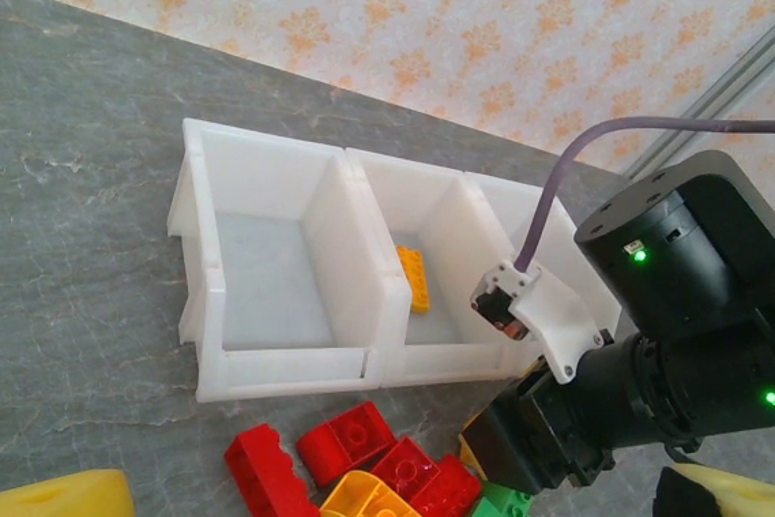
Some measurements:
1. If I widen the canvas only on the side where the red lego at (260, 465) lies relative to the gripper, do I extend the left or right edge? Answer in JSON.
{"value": "left"}
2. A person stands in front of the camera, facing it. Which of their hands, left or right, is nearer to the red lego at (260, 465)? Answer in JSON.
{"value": "right"}
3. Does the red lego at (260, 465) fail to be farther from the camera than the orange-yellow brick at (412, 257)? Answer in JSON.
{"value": "yes"}
